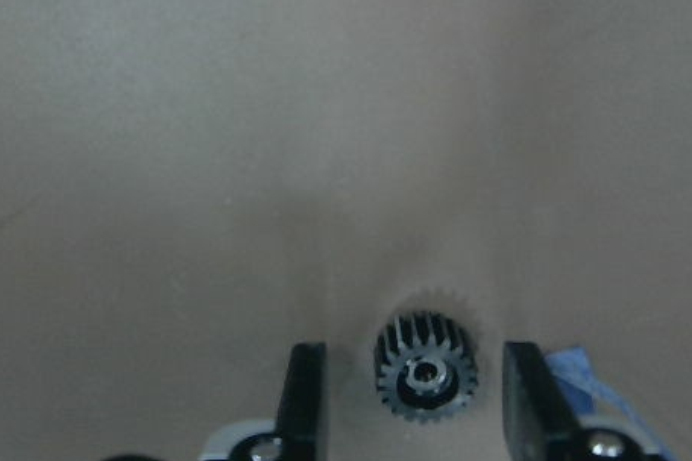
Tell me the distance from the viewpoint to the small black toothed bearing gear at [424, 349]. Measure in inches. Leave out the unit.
5.9
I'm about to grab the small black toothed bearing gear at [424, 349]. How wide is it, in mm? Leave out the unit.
22
